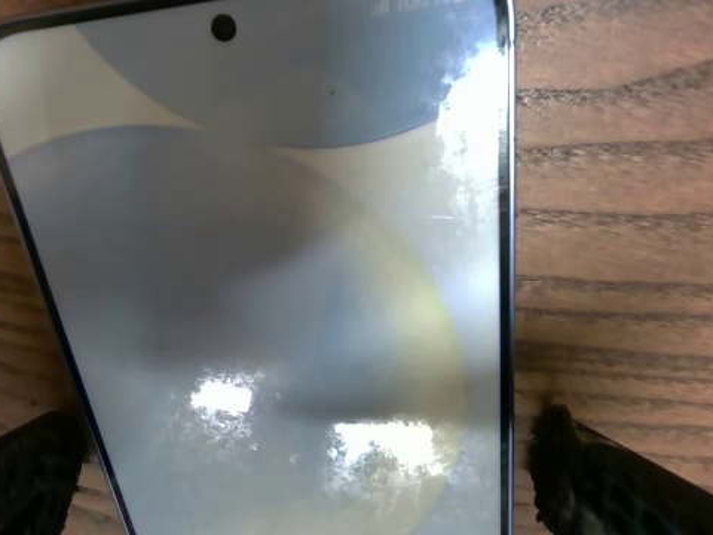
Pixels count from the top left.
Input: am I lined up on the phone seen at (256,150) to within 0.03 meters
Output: no
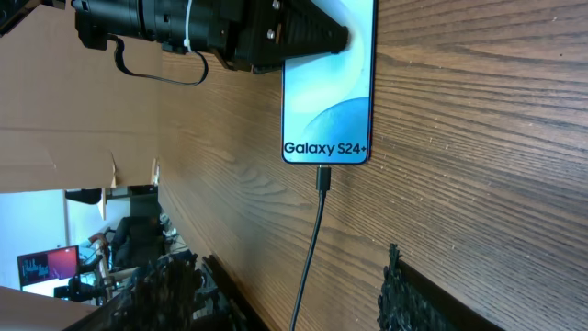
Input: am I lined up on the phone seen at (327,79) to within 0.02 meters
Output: no
